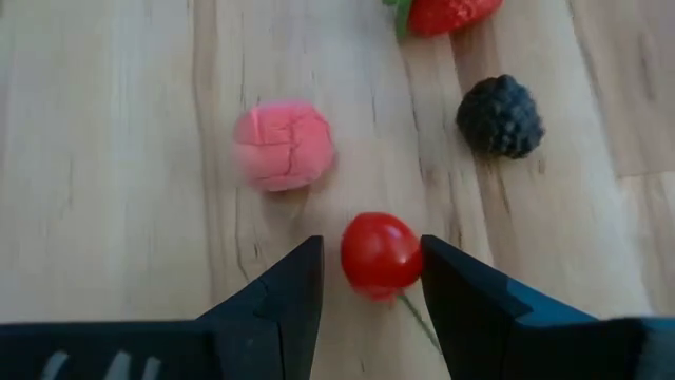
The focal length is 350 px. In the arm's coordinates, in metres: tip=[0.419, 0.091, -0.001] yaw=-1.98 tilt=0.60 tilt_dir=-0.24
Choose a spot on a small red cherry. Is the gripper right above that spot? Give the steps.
Small red cherry: pixel (380, 253)
Where the gripper would land: (376, 250)
Gap right in the image ≈ 0.001 m
Gap up in the image ≈ -0.002 m
Image right, in the arm's axes = (cos(yaw), sin(yaw)) = (cos(-1.98), sin(-1.98)) = (-0.398, -0.917)
Image up, in the arm's axes = (-sin(yaw), cos(yaw)) = (0.917, -0.398)
Move = gap right · image right + gap up · image up = 0.001 · (-0.398, -0.917) + (-0.002) · (0.917, -0.398) = (-0.002, 0.000) m
Target = tip + move = (0.419, 0.091) + (-0.002, 0.000) = (0.417, 0.091) m
Distance to move = √((-0.002)² + 0.000²) = 0.002 m
Lined up (within 0.02 m)? 0.002 < 0.02, so yes
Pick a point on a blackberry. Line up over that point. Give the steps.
Blackberry: pixel (501, 114)
Where the gripper would land: (376, 250)
Gap right in the image ≈ 0.038 m
Gap up in the image ≈ 0.039 m
Image right, in the arm's axes = (cos(yaw), sin(yaw)) = (cos(-1.98), sin(-1.98)) = (-0.398, -0.917)
Image up, in the arm's axes = (-sin(yaw), cos(yaw)) = (0.917, -0.398)
Move = gap right · image right + gap up · image up = 0.038 · (-0.398, -0.917) + 0.039 · (0.917, -0.398) = (0.021, -0.050) m
Target = tip + move = (0.419, 0.091) + (0.021, -0.050) = (0.440, 0.041) m
Distance to move = √(0.021² + (-0.050)²) = 0.054 m
Lined up to begin with (within 0.02 m)? 0.054 ≥ 0.02, so no
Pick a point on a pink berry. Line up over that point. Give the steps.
Pink berry: pixel (283, 145)
Where the gripper would land: (376, 250)
Gap right in the image ≈ -0.027 m
Gap up in the image ≈ 0.029 m
Image right, in the arm's axes = (cos(yaw), sin(yaw)) = (cos(-1.98), sin(-1.98)) = (-0.398, -0.917)
Image up, in the arm's axes = (-sin(yaw), cos(yaw)) = (0.917, -0.398)
Move = gap right · image right + gap up · image up = -0.027 · (-0.398, -0.917) + 0.029 · (0.917, -0.398) = (0.037, 0.013) m
Target = tip + move = (0.419, 0.091) + (0.037, 0.013) = (0.456, 0.104) m
Distance to move = √(0.037² + 0.013²) = 0.039 m
Lined up to begin with (within 0.02 m)? 0.039 ≥ 0.02, so no
